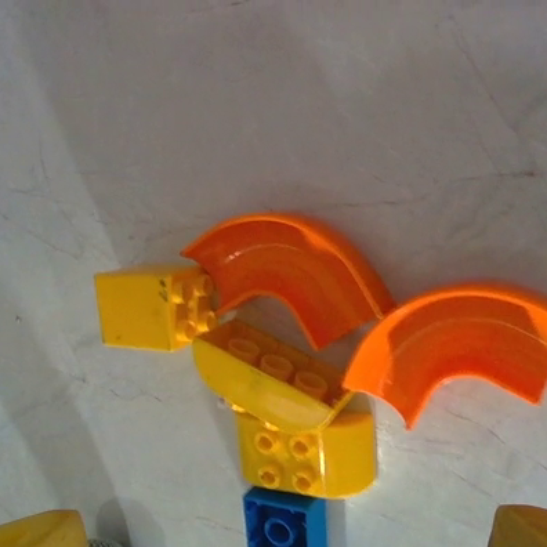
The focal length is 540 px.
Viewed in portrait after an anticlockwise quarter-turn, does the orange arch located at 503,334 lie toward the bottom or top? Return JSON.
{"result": "top"}
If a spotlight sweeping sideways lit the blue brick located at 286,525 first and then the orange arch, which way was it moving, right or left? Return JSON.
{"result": "right"}
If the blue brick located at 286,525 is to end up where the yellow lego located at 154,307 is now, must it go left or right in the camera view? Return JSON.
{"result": "left"}
